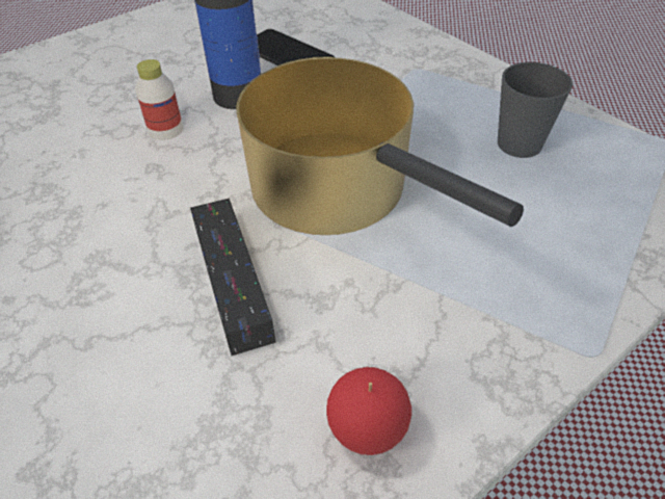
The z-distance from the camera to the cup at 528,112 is 71.2 centimeters.
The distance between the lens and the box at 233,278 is 59.2 centimeters.
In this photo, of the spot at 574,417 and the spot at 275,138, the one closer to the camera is the spot at 275,138.
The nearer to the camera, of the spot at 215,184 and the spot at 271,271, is the spot at 271,271.
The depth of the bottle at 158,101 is 76.9 centimeters.
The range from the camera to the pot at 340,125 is 79.6 centimeters.
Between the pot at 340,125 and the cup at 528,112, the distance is 24.2 centimeters.
